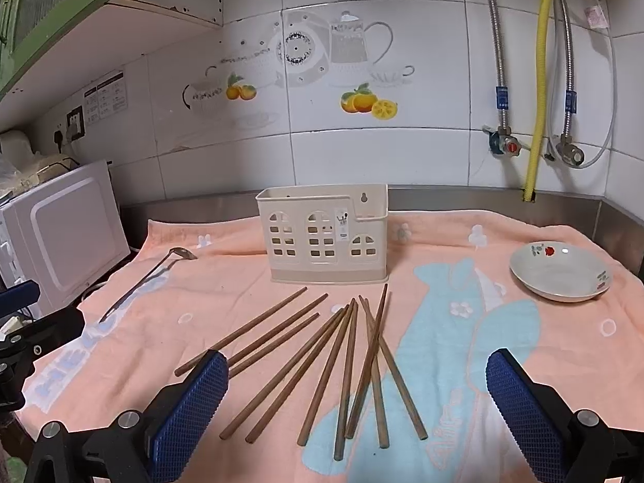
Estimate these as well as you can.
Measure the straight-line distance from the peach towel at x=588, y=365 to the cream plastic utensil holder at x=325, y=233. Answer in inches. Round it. Looks like 16 inches.
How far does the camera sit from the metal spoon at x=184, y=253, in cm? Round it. That's 57 centimetres.
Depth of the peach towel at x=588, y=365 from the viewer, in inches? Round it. 11 inches.
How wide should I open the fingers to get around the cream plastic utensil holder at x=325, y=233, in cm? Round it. That'd be about 19 centimetres.
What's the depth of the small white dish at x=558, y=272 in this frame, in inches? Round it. Roughly 19 inches from the viewpoint.
